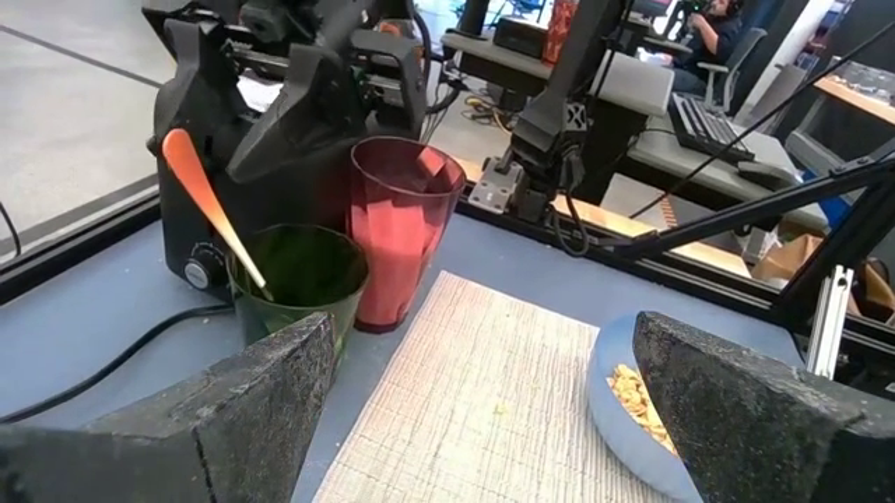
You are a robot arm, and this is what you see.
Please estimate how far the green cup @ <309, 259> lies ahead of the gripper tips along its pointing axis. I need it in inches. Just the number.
8.5

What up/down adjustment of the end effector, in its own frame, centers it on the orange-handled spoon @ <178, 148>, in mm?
up 27

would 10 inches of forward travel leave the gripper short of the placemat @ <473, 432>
No

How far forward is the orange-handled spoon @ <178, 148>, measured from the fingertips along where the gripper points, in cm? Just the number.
15.3

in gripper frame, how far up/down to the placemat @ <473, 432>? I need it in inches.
down 7.5

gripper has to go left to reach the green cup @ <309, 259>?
Yes

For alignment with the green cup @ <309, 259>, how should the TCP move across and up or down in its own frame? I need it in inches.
left 4.5 and down 2.4

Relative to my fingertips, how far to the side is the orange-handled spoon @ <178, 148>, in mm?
left 160

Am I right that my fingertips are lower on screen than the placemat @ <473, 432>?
No

